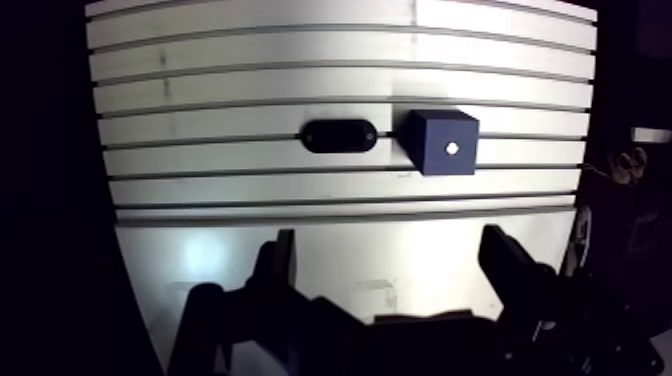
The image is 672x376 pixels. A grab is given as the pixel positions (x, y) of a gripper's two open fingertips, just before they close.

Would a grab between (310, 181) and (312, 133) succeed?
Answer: No

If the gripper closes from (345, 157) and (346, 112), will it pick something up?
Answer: Yes

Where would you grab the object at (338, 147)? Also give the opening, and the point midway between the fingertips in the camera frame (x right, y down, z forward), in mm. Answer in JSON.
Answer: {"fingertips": [[338, 112], [341, 156]], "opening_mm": 63, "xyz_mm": [25, -78, 526]}

